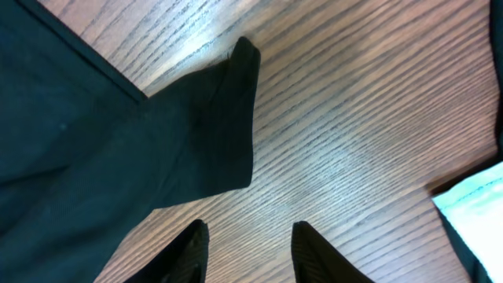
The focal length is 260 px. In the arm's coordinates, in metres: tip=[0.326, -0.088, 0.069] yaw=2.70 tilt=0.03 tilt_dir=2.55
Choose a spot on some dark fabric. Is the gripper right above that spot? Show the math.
Dark fabric: pixel (112, 156)
Spot straight below the gripper: (246, 145)
Error right in the picture ≈ -0.083 m
Error up in the picture ≈ -0.004 m
Picture right, in the arm's axes = (cos(yaw), sin(yaw)) = (cos(2.70), sin(2.70)) = (-0.904, 0.427)
Picture up, in the arm's axes = (-sin(yaw), cos(yaw)) = (-0.427, -0.904)
Move = error right × picture right + error up × picture up = -0.083 × (-0.904, 0.427) + (-0.004) × (-0.427, -0.904) = (0.077, -0.032) m
New position = tip + move = (0.326, -0.088) + (0.077, -0.032) = (0.403, -0.120) m
Length of the move = √(0.077² + (-0.032)²) = 0.083 m
Lined up (within 0.02 m)? 0.083 ≥ 0.02, so no
